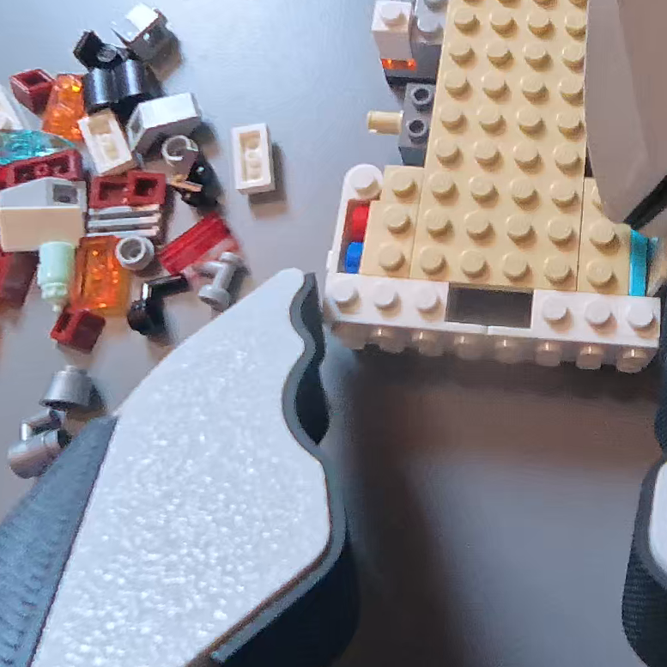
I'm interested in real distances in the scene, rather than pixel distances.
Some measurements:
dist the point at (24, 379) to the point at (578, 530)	5 inches
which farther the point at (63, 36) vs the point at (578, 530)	the point at (63, 36)
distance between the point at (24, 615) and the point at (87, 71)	6 inches
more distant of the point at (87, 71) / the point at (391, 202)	the point at (87, 71)
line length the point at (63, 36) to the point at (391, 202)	4 inches
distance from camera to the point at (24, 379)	7 inches
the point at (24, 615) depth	3 inches
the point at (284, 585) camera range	3 inches
